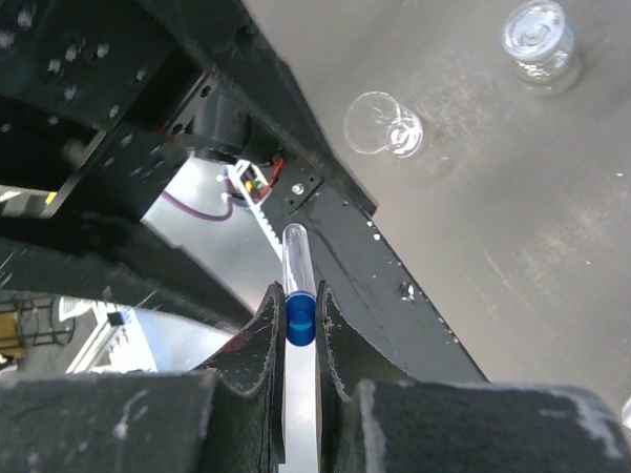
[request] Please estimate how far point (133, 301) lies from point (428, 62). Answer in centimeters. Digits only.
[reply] 38.5
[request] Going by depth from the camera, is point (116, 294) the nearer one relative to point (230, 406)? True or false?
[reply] false
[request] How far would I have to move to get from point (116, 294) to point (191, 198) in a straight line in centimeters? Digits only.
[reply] 52.9
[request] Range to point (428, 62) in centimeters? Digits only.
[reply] 41.8
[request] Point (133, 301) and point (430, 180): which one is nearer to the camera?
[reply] point (133, 301)
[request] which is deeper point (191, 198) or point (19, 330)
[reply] point (19, 330)
